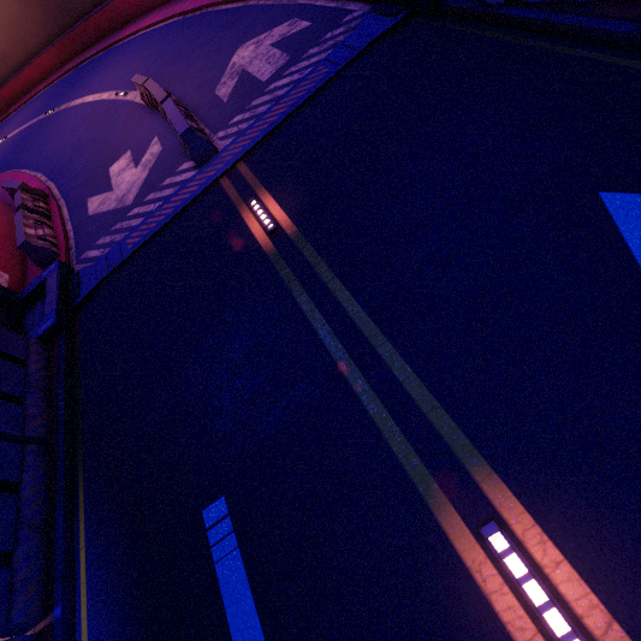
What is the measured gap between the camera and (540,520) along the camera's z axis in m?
3.24

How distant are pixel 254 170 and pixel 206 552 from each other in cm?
667

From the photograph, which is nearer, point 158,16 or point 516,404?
point 516,404

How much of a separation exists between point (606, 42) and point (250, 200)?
5.56 metres

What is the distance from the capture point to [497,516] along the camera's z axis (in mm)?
3374

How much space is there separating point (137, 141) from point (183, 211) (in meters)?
5.66

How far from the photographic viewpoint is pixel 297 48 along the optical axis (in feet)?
31.2

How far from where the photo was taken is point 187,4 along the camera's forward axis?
55.6 feet

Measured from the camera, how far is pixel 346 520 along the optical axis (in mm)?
3881

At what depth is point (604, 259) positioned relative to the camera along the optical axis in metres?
3.95

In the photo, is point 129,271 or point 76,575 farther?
point 129,271

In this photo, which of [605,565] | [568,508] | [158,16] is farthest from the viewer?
[158,16]

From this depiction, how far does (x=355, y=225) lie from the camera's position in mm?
5718

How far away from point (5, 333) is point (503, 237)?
29.1ft

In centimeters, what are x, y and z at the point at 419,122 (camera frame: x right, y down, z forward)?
(154, -314, 613)

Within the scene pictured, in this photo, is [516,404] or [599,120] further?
[599,120]

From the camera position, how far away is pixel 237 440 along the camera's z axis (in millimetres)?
4896

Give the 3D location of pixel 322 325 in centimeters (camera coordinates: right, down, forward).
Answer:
(2, 6, 513)

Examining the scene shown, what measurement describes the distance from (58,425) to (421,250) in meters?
6.66

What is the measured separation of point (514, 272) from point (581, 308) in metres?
0.73

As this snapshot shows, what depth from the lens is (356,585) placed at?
3588mm

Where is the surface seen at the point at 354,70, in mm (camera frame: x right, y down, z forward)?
(659, -5078, 7768)

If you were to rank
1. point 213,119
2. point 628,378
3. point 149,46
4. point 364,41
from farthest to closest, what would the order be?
point 149,46, point 213,119, point 364,41, point 628,378
